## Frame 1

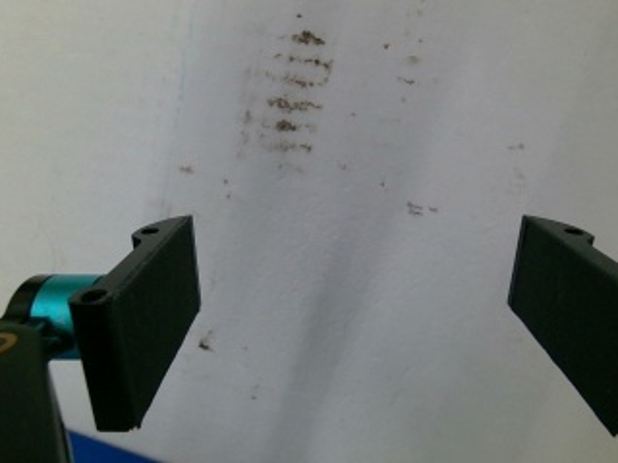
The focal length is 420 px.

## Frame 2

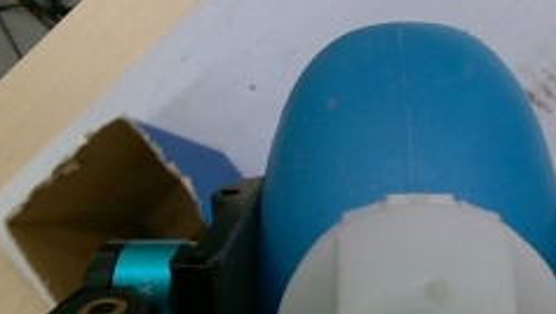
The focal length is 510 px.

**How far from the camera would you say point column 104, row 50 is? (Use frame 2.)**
In camera coordinates, point column 104, row 50 has a depth of 516 mm.

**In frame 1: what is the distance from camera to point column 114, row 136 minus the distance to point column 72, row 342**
Along the viewing axis, point column 114, row 136 lies beyond point column 72, row 342 by 162 mm.

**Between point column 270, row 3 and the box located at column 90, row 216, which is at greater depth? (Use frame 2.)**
In terms of distance to the camera, between point column 270, row 3 and the box located at column 90, row 216 the larger belongs to point column 270, row 3.

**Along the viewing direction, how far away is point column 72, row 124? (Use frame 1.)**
The distance between the lens and point column 72, row 124 is 240 mm.

